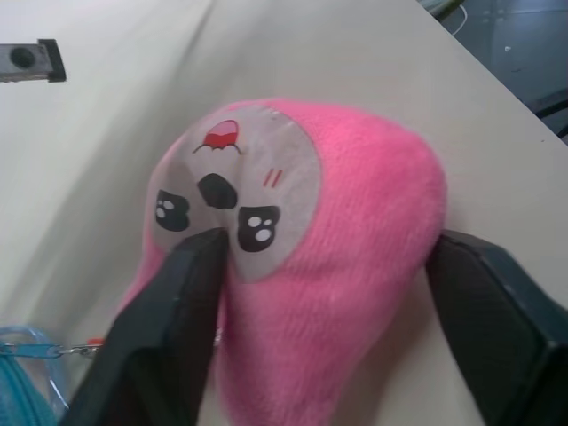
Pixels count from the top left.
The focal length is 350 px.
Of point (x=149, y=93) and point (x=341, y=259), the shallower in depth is point (x=341, y=259).
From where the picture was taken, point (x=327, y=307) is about 8 centimetres away.
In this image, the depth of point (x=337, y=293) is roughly 8 centimetres.
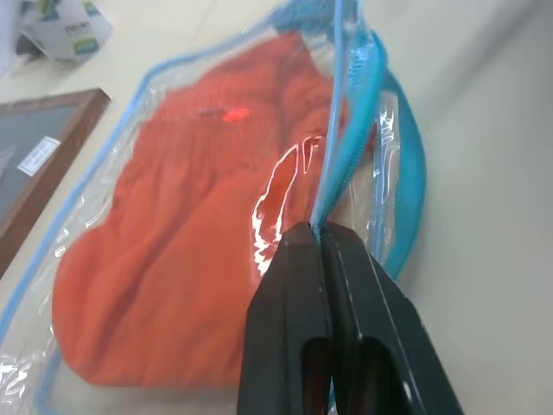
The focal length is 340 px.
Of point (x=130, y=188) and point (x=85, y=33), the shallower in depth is point (x=130, y=188).
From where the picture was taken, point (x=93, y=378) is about 13 centimetres away.
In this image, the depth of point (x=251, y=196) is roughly 14 centimetres.
